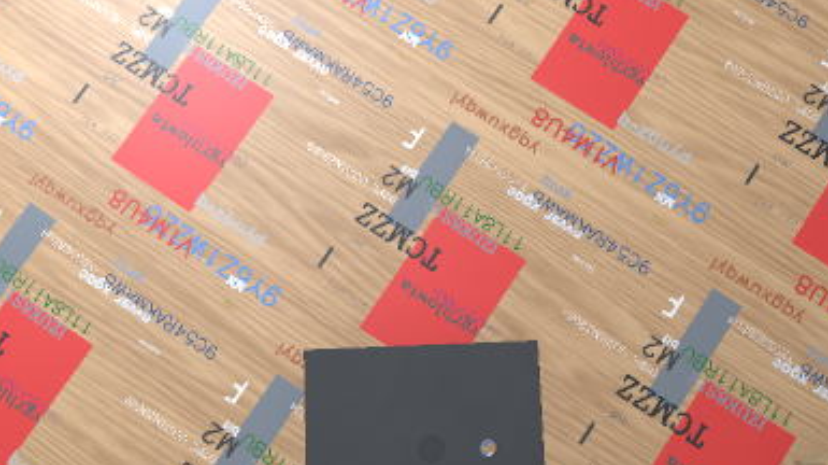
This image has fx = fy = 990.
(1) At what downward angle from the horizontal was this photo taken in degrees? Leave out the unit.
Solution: 79
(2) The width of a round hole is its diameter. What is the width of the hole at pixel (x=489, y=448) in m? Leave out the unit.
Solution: 0.013
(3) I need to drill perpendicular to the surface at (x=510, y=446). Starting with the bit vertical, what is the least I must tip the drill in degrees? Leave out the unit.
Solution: 0
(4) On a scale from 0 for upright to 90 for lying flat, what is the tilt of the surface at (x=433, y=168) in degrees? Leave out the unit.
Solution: 90
